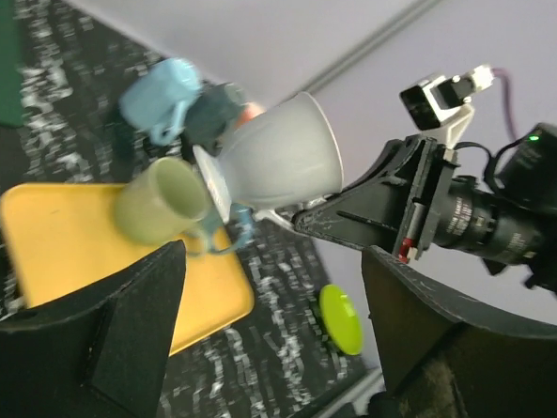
real distance point 181,77 to the light blue cup located at 162,97 - 4.0 centimetres.
lime disc pixel - 340,319
distance the mug located at 285,158 to point 482,256 - 19.1 centimetres.
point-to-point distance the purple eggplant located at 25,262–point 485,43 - Purple eggplant not visible.
